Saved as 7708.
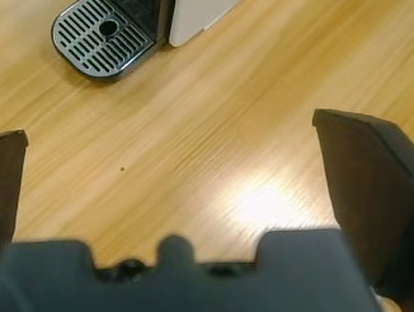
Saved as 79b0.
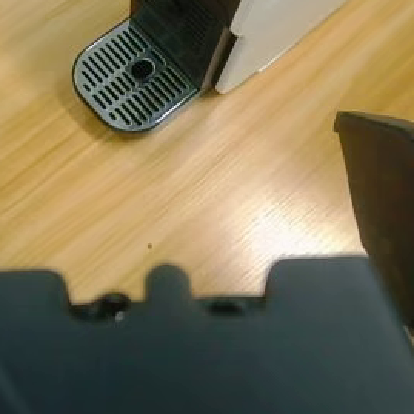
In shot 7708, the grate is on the left.
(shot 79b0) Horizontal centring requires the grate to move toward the right.
